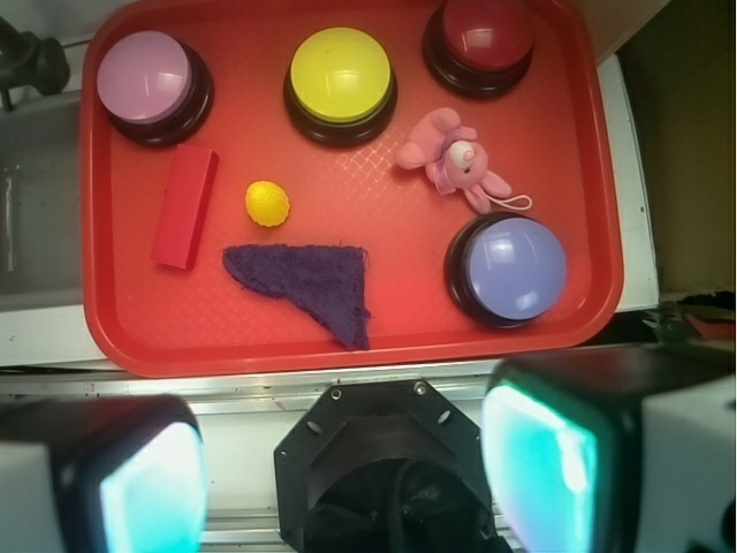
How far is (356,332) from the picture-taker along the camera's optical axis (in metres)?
0.288

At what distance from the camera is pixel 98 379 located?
300mm

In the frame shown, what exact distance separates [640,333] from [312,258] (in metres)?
0.287

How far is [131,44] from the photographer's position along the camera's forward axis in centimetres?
27.2

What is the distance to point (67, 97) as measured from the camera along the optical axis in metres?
0.314

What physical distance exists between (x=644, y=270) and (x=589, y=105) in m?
0.149

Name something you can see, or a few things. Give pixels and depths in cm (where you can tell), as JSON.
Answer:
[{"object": "red button", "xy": [481, 33], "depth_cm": 27.4}, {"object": "purple cloth", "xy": [309, 283], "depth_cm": 29.1}, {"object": "yellow corn toy", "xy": [266, 203], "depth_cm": 28.0}, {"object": "red block", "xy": [185, 207], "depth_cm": 28.8}, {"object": "pink button", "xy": [145, 80], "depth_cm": 27.2}, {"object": "pink plush", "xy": [451, 157]}]

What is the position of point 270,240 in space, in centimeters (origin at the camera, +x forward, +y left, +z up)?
(30.0, 6.3, 3.3)

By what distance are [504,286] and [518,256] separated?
24 mm

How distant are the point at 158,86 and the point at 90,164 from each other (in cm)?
8.4

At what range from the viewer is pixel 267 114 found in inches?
11.95

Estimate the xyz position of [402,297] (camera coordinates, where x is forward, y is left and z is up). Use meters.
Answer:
(0.299, -0.041, -0.012)

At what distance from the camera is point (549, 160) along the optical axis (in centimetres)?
30.9

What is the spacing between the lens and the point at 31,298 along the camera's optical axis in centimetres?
30.9

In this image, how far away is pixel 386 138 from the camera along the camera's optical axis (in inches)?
11.95
